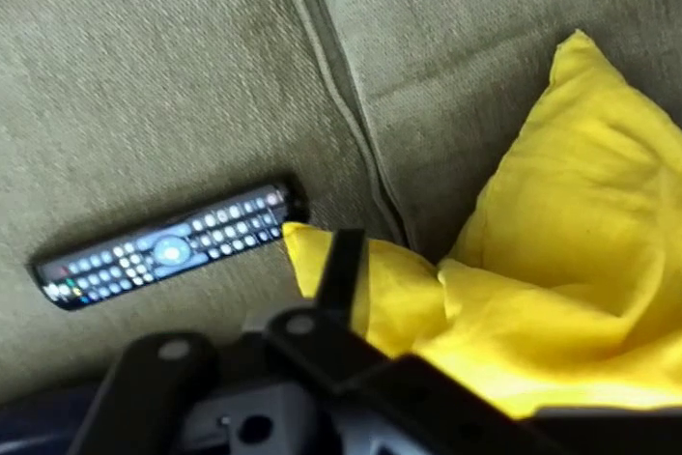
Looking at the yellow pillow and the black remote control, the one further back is the black remote control.
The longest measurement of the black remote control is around 212 mm.
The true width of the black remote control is 44 mm.
